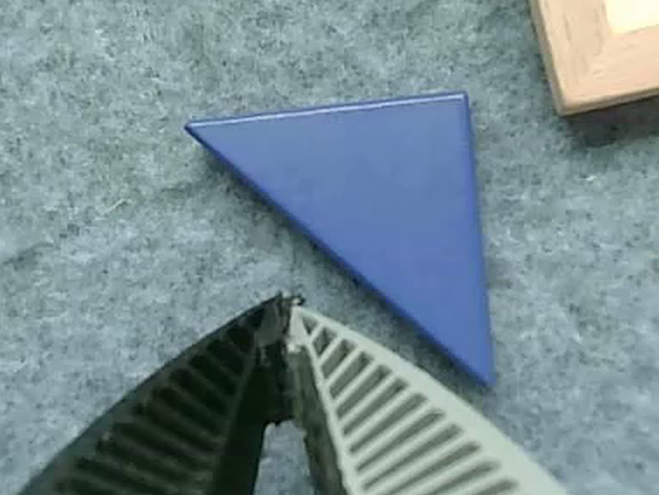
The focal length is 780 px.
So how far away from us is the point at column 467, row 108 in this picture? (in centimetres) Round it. approximately 12 centimetres
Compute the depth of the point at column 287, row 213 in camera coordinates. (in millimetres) approximately 125 millimetres
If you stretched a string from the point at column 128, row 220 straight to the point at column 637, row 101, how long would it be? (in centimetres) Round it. approximately 9 centimetres
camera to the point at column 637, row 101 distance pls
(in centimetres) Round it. approximately 13 centimetres
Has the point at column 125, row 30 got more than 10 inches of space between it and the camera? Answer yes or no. no
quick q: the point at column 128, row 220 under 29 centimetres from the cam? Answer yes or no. yes
